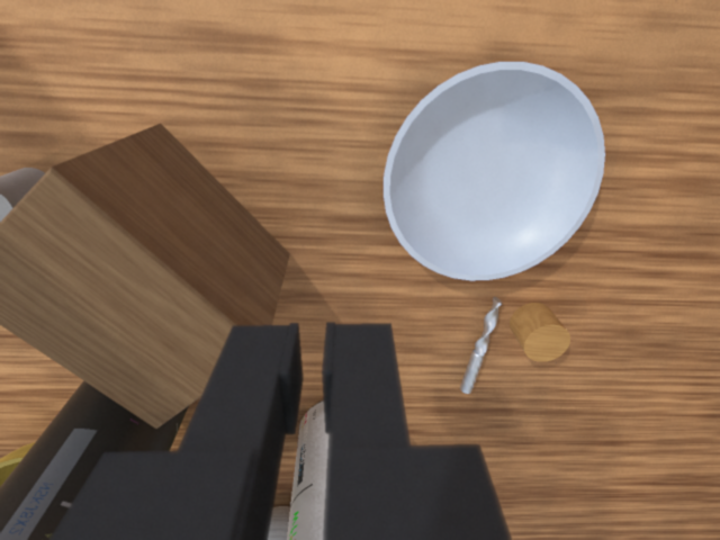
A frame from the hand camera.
**Question:** From this vantage point, how far off is the can @ (72, 460)? A rough figure will do. Reply in plain English.
**Answer:** Its depth is about 0.16m.

**Question:** Looking at this photo, what's the depth of the cylinder @ (16, 187)? A rough figure will do. Reply in plain English.
**Answer:** I'd estimate 0.19m.

**Question:** I want to know how far the spot at pixel (455, 171) is from the camera. A rough figure will do. Reply in plain English.
**Answer:** The spot at pixel (455, 171) sits about 0.21m away.

**Question:** Estimate the distance from the camera to the bowl @ (494, 170). A rough figure will do. Reply in plain English.
**Answer:** 0.21m from the camera.

**Question:** Could you estimate how far the block @ (136, 271) is from the camera? A rough figure will do. Reply in plain English.
**Answer:** Roughly 0.14m from the viewpoint.

**Question:** In this image, is the spot at pixel (483, 271) over 0.09m away from the camera?
**Answer:** yes

**Question:** Please report the distance between the lens and the spot at pixel (494, 331). A rough figure will do. Reply in plain English.
**Answer:** 0.26m from the camera.

**Question:** what is distance of the spot at pixel (46, 365) to the camera
A rough figure will do. Reply in plain English.
**Answer:** It's 0.26m away.

